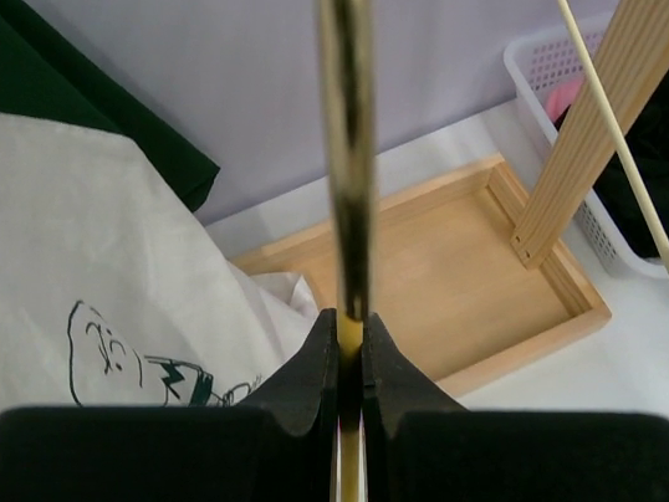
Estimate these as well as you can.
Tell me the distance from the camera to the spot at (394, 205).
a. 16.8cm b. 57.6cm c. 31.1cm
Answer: b
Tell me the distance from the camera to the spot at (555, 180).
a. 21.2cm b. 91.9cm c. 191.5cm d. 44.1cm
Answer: d
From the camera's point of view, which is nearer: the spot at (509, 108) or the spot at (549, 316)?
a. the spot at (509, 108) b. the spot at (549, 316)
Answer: b
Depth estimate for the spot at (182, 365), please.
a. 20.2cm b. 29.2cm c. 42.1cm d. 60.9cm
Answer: c
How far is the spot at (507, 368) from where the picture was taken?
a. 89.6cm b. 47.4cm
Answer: b
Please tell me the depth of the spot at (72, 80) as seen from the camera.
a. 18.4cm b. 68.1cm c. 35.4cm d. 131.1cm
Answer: c
